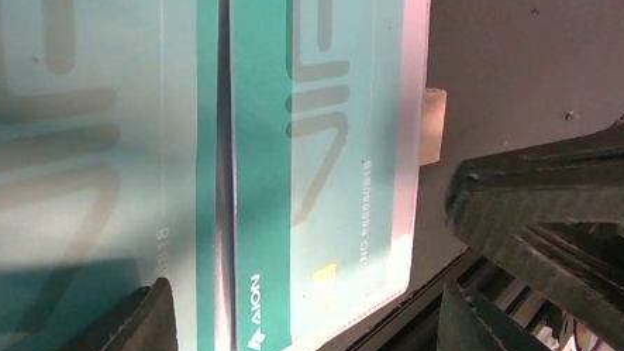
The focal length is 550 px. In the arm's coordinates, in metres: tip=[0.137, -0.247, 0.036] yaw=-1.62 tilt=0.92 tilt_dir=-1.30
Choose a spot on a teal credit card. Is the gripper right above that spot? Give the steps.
Teal credit card: at (317, 28)
Where the gripper would land: (230, 283)
Gap right in the image ≈ 0.025 m
Gap up in the image ≈ 0.048 m
Image right, in the arm's axes = (cos(yaw), sin(yaw)) = (cos(-1.62), sin(-1.62)) = (-0.049, -0.999)
Image up, in the arm's axes = (-sin(yaw), cos(yaw)) = (0.999, -0.049)
Move = gap right · image right + gap up · image up = 0.025 · (-0.049, -0.999) + 0.048 · (0.999, -0.049) = (0.047, -0.027) m
New position = tip + move = (0.137, -0.247) + (0.047, -0.027) = (0.184, -0.274) m
Distance to move = √(0.047² + (-0.027)²) = 0.054 m
Lined up (within 0.02 m)? 0.054 ≥ 0.02, so no
